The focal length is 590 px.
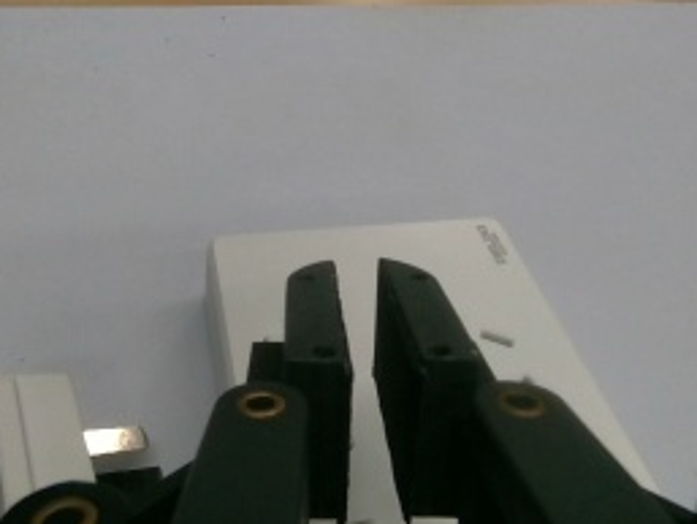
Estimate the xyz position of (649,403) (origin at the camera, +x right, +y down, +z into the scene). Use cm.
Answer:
(8.5, 4.0, 17.4)

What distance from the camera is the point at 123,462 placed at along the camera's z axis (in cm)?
13.2

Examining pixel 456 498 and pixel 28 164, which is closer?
pixel 456 498

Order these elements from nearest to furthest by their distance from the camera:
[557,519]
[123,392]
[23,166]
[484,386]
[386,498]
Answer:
1. [557,519]
2. [484,386]
3. [386,498]
4. [123,392]
5. [23,166]

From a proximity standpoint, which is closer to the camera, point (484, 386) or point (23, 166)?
point (484, 386)

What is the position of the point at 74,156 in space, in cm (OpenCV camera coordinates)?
(-9.6, -3.7, 19.8)

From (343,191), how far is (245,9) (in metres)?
0.134

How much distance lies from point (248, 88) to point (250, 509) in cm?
21.4

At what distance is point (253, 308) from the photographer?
141mm

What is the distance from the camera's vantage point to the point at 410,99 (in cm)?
25.9

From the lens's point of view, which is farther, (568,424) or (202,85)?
(202,85)

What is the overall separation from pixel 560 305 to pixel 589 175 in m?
0.075

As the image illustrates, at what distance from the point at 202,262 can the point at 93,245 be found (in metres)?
0.034

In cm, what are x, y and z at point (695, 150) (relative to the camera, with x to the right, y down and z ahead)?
(14.9, -4.8, 26.8)

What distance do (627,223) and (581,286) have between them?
44 millimetres

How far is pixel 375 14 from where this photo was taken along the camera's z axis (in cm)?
30.6

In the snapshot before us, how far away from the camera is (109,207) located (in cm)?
18.5

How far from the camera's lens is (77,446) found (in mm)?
105

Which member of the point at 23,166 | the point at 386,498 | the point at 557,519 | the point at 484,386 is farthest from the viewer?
the point at 23,166

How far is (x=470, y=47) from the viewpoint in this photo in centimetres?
29.8

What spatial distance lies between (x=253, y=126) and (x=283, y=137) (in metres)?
0.013

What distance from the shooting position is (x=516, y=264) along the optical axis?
167mm

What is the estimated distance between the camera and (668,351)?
188 millimetres
